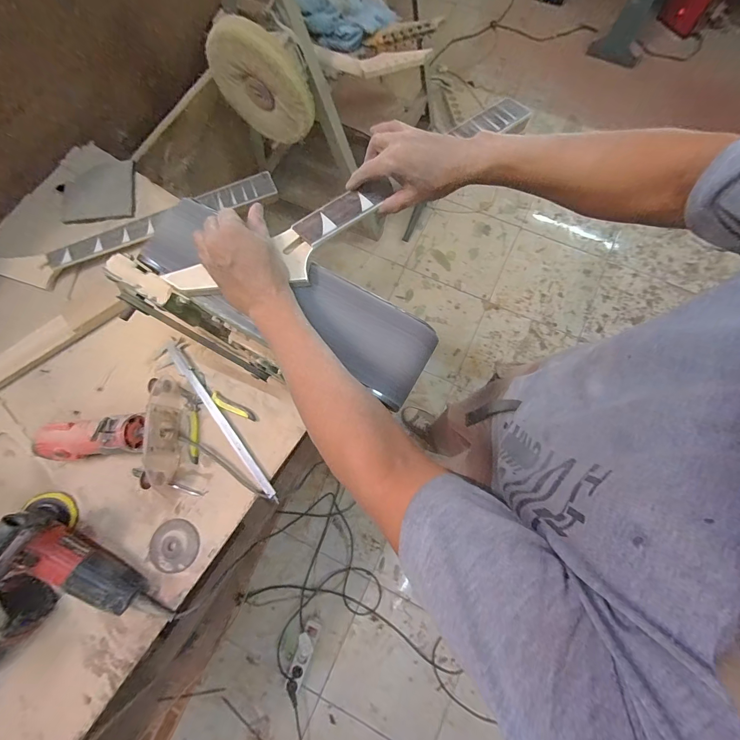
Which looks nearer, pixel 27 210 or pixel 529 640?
pixel 529 640

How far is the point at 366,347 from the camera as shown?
401 millimetres

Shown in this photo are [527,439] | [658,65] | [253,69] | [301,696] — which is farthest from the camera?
[658,65]

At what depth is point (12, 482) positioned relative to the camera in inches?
26.09

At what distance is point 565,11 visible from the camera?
1642mm

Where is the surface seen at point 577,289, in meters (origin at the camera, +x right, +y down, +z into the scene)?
(0.886, -0.346, 1.415)

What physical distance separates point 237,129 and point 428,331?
133.3cm

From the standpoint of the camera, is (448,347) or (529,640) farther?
(448,347)

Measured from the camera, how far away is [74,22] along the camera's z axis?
0.742 meters

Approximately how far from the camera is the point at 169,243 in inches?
17.49

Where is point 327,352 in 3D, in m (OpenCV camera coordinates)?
(-0.044, -0.018, 0.340)

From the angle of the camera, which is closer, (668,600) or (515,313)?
(668,600)

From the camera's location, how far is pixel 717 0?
139.1cm

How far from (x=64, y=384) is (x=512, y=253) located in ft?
5.087

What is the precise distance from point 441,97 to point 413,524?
1.971 meters

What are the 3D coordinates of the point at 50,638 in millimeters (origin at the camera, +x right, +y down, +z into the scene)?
(-544, 457, 570)

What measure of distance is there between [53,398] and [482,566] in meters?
0.854

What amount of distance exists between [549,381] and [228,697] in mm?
1476

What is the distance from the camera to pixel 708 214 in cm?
29.0

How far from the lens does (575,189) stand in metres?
0.364

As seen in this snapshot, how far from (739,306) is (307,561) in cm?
132.1

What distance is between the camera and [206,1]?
34.69 inches

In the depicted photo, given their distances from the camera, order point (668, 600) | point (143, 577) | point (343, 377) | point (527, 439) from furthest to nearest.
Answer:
point (143, 577) → point (527, 439) → point (343, 377) → point (668, 600)
